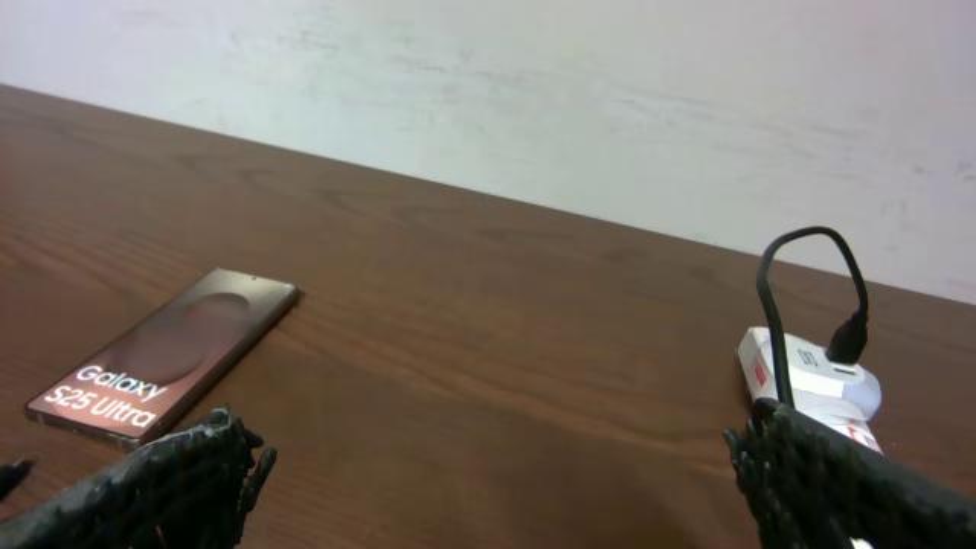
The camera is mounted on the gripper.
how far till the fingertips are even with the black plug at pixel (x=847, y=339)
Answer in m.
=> around 0.194 m
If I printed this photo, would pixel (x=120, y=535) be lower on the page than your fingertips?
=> yes
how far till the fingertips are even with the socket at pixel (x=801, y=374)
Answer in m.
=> around 0.179 m
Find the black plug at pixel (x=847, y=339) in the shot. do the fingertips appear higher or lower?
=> lower
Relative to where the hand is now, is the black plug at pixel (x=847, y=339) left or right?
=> right
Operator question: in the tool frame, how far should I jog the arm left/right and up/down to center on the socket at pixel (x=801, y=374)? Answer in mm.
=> 195 mm to the right and 112 mm down
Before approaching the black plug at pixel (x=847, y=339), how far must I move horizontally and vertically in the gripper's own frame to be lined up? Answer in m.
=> 0.229 m to the right and 0.096 m down
